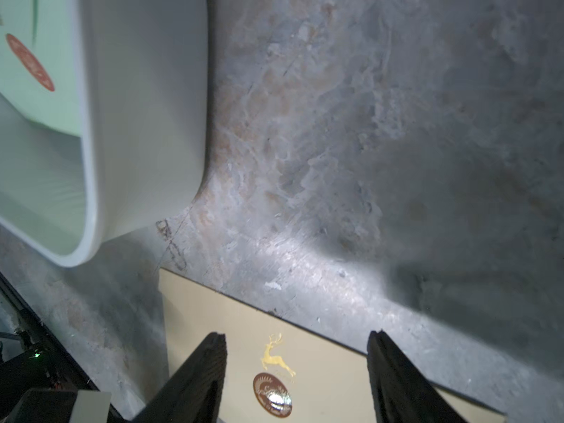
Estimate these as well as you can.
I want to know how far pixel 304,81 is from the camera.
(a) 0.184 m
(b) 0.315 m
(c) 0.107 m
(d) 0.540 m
c
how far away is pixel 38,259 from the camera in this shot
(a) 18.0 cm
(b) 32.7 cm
b
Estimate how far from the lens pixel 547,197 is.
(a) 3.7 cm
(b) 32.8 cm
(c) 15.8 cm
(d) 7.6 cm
d
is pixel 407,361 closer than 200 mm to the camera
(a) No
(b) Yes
b
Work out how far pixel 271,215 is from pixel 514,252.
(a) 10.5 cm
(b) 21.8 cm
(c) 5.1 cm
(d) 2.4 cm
a
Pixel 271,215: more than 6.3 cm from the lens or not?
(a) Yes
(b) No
a
